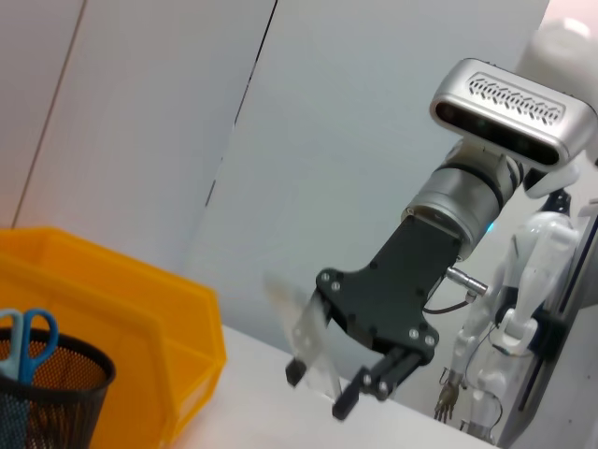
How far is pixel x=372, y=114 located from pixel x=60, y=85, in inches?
That's roughly 19.7 inches.
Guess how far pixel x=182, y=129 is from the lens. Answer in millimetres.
That's 759 millimetres.
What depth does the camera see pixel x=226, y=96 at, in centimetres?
The depth is 84.9 centimetres.
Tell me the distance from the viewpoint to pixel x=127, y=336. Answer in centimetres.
Close to 41.9 centimetres.
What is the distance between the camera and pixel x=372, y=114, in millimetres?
Close to 889 millimetres.
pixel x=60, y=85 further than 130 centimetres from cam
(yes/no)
no
